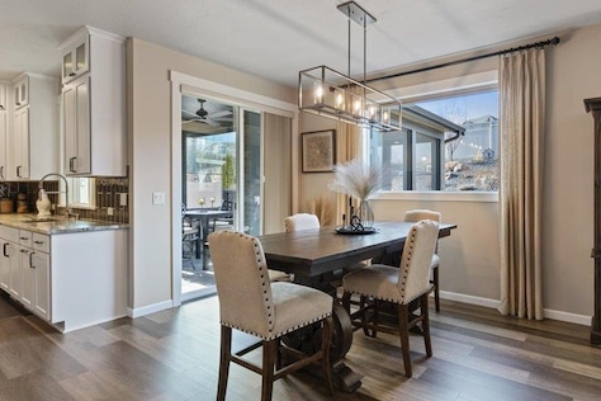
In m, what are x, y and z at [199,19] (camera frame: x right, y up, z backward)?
(-0.84, 1.53, -3.31)

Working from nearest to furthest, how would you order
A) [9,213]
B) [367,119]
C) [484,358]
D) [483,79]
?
[484,358], [367,119], [483,79], [9,213]

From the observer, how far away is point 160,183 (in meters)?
3.98

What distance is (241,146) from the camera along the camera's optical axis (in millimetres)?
4905

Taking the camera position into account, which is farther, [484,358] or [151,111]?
[151,111]

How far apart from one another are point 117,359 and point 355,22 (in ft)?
10.6

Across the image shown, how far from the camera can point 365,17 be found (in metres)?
3.08

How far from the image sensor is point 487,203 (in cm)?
378

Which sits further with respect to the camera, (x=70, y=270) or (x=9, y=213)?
(x=9, y=213)

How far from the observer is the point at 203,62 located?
429cm

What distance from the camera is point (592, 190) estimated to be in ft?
10.2

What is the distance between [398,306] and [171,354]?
5.68ft

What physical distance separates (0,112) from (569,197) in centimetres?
680

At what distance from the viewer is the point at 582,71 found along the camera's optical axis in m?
3.18

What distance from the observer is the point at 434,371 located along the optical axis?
2.49 m

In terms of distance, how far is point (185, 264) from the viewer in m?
5.36

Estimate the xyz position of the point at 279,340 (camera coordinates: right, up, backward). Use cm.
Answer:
(-13, -91, -248)

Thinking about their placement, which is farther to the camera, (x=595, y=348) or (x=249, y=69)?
(x=249, y=69)

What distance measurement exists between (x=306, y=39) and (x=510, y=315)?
3.33 meters

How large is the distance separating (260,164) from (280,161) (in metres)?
0.33

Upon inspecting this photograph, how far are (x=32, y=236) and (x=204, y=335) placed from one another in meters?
1.89

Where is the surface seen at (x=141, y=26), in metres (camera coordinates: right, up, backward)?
(-1.38, 1.54, -3.49)

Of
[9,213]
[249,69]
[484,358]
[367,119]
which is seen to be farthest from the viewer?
[9,213]
